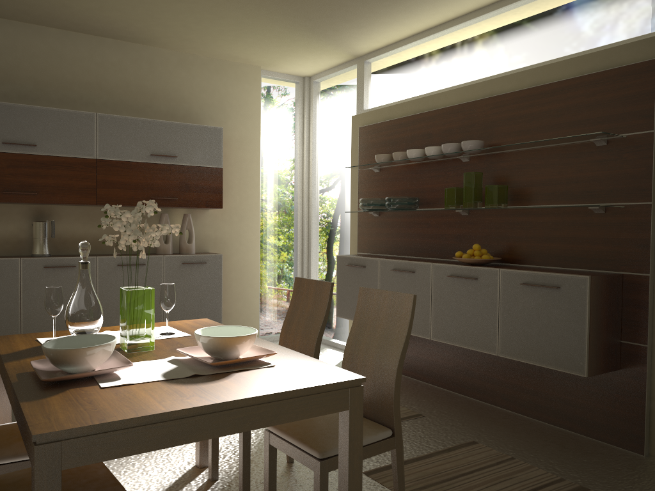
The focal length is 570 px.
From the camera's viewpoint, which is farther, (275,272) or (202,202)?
(275,272)

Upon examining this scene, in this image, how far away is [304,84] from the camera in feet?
21.2

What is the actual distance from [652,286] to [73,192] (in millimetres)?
4309

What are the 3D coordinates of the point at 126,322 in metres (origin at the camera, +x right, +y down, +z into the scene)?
(-0.78, 0.30, 2.21)

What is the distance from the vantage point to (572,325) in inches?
127

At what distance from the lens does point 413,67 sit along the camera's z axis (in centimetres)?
505

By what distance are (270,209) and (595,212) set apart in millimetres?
3643

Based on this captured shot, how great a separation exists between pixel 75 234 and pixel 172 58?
192cm

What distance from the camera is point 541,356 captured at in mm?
3404

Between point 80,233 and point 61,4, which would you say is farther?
point 80,233

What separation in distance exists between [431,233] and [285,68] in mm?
2672

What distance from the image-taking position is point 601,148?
3.44m

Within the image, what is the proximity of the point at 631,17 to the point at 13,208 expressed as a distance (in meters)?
4.83

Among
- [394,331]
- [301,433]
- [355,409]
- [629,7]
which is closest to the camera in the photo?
[355,409]

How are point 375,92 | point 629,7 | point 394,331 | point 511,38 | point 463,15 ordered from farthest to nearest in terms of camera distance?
point 375,92 → point 463,15 → point 511,38 → point 629,7 → point 394,331

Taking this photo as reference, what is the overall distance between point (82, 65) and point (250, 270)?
2.53 metres

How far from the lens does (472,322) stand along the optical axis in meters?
3.85

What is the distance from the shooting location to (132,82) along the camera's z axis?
5318mm

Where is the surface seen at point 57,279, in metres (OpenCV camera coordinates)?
(-2.24, 0.28, 4.70)

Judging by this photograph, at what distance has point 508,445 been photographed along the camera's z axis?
3.38 m

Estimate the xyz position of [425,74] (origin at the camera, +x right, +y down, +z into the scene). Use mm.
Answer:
(852, -1485, 4922)

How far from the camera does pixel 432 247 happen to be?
4.65 metres
